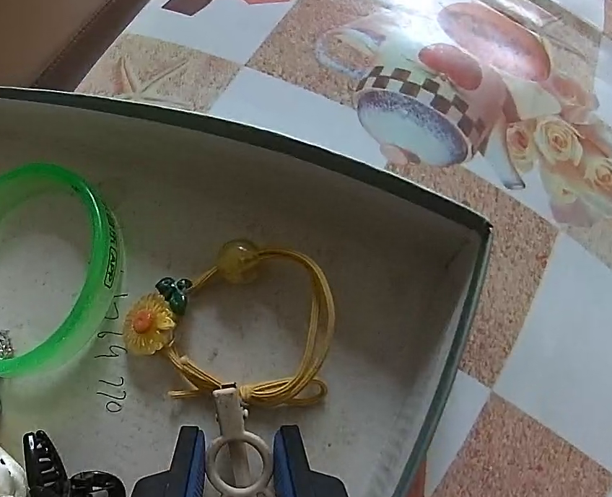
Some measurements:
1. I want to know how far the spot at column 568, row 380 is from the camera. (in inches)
Its depth is about 5.1 in.
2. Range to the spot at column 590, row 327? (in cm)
Maybe 13.4 cm.
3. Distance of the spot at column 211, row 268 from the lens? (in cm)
13.3 cm, roughly.
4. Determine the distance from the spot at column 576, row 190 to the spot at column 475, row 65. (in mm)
That's roughly 63 mm.
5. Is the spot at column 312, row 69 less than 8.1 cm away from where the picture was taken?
No
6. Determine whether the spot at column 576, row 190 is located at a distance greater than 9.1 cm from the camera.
Yes
